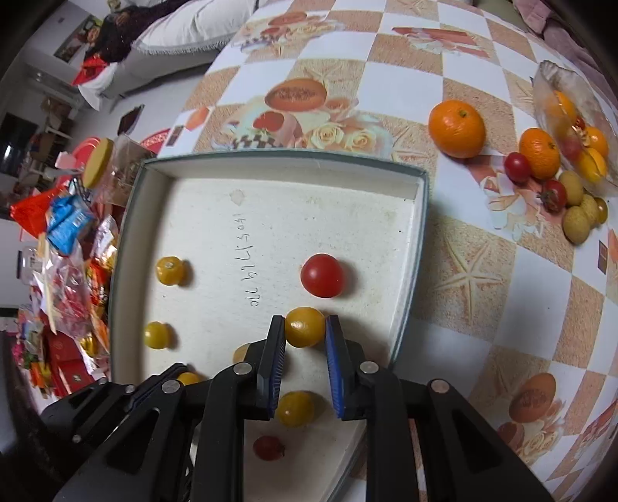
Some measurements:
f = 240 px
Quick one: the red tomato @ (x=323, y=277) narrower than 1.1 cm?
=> no
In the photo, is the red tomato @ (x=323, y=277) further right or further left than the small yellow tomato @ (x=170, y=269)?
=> right
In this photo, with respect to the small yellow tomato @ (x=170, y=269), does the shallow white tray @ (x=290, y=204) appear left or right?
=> right
